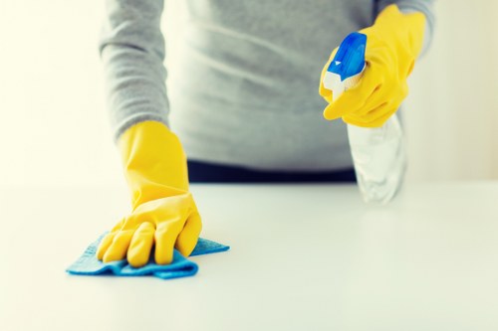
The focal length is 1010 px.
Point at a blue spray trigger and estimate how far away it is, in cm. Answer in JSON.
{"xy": [350, 56], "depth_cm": 127.5}
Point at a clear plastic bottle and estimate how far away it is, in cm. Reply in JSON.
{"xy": [369, 142], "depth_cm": 164.5}
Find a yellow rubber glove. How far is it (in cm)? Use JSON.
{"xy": [153, 200], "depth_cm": 140.4}
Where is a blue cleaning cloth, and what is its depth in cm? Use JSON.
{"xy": [147, 269], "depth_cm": 123.0}
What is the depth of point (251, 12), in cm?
175.7
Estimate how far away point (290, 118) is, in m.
1.802
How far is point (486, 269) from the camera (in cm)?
125.6
